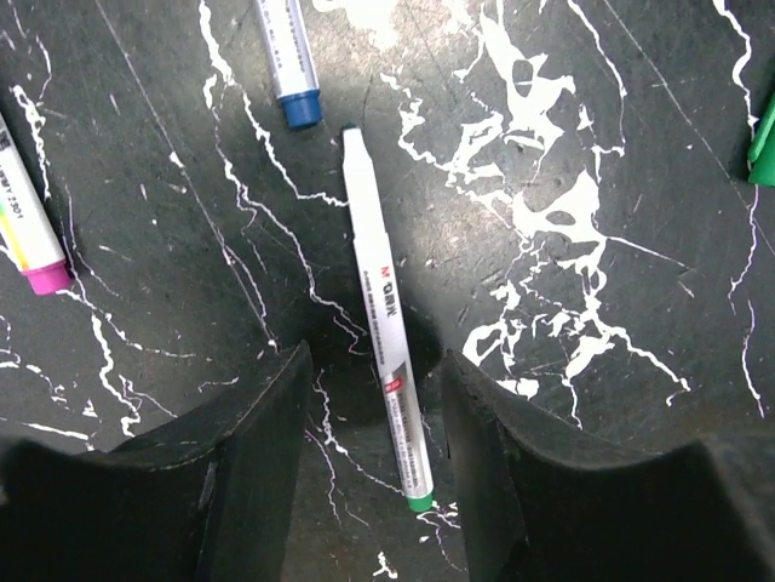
From the green cap at x=420, y=503, the jaws are off to the left as seen in the photo.
Vertical direction of the blue-ended pen at x=286, y=55 from the pink-ended pen at x=33, y=245 in the frame: up
The pink-ended pen at x=33, y=245, as compared with the white pen at x=372, y=243, is found further to the left in the image.
Toward the green cap at x=420, y=503, the pink-ended pen at x=33, y=245 must move in the image in this vertical direction: down.
Seen from the camera, the offset of the white pen at x=372, y=243 from the blue-ended pen at x=286, y=55 is 2.0 cm to the right, 4.2 cm down and 2.1 cm forward.
toward the blue-ended pen at x=286, y=55, the camera-relative depth direction for the green cap at x=420, y=503: closer
